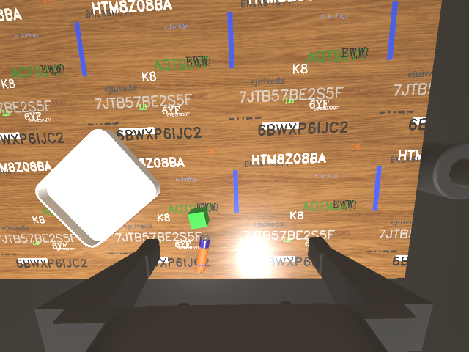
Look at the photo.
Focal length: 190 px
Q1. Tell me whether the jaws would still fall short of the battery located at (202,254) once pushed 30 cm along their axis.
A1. no

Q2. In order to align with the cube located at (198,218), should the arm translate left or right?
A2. Should be left.

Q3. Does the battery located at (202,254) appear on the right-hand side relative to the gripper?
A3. no

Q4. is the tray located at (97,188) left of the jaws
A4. yes

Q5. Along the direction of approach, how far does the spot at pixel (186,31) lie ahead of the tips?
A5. It's 8.7 in.

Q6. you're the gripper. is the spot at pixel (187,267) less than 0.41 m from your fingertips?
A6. yes

